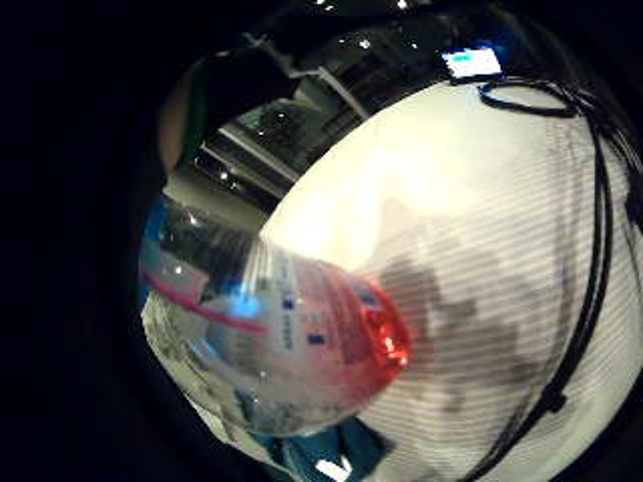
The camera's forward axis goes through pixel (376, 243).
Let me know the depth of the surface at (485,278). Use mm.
roughly 91 mm

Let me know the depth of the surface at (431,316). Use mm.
roughly 103 mm

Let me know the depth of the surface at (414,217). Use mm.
roughly 147 mm

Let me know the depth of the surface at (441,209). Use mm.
roughly 134 mm

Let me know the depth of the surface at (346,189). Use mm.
roughly 250 mm

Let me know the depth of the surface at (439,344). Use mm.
roughly 91 mm

